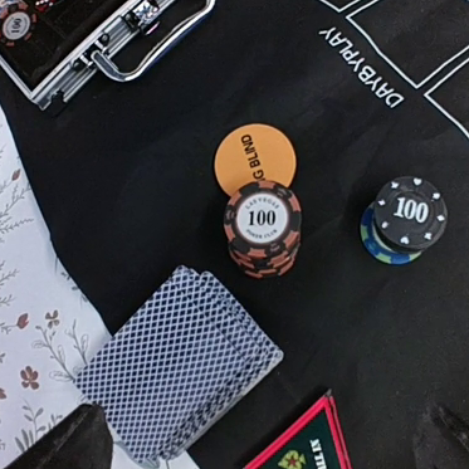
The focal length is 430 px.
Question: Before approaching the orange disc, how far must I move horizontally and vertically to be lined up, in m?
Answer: left: 0.004, up: 0.011

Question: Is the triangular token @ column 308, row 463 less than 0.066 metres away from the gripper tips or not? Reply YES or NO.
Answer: NO

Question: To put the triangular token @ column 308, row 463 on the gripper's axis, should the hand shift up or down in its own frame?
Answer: down

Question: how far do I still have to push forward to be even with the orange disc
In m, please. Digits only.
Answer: 0.182

